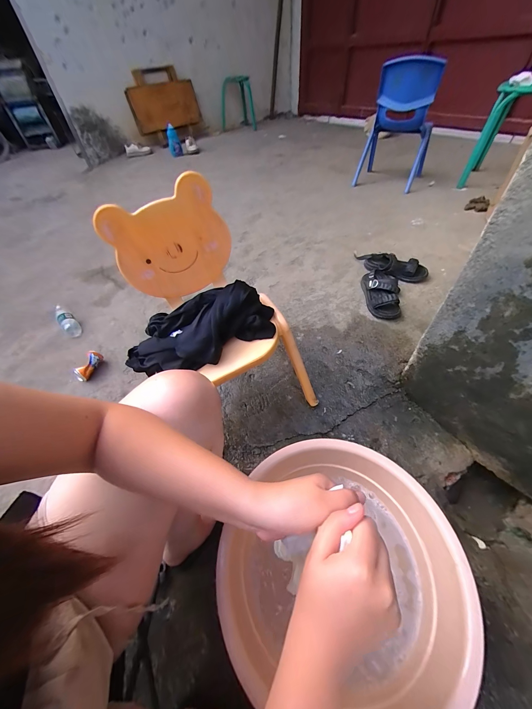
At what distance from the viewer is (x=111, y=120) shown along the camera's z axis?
173.7 centimetres

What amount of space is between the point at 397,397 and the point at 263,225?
38.67 inches

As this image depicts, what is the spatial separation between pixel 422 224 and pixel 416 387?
78.9 cm

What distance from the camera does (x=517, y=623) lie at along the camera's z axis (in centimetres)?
50.8

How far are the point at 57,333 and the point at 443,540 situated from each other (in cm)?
137.3

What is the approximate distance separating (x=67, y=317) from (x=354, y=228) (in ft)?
4.12

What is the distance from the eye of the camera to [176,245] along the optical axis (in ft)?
1.97

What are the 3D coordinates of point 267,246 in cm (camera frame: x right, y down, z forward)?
(0.7, -49.3, 118.5)

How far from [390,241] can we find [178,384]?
1.10m

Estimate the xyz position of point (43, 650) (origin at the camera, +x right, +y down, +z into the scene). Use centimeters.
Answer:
(-22.1, 29.4, 25.7)

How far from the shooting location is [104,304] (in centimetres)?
116.9

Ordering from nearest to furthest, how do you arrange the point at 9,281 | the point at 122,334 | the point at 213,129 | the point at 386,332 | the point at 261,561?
the point at 261,561
the point at 386,332
the point at 122,334
the point at 9,281
the point at 213,129

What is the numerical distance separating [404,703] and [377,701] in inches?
1.74

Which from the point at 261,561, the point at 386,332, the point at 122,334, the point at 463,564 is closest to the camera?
the point at 463,564

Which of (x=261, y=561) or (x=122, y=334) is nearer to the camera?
(x=261, y=561)

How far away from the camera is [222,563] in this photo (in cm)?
48.3

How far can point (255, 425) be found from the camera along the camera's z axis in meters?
0.81

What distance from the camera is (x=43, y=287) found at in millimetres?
1246

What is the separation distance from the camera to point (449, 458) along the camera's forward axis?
69.1cm

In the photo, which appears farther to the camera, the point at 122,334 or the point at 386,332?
the point at 122,334

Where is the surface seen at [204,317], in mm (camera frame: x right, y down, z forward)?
(-129, -77, 547)

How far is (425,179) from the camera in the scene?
4.642ft

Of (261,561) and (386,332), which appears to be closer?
(261,561)
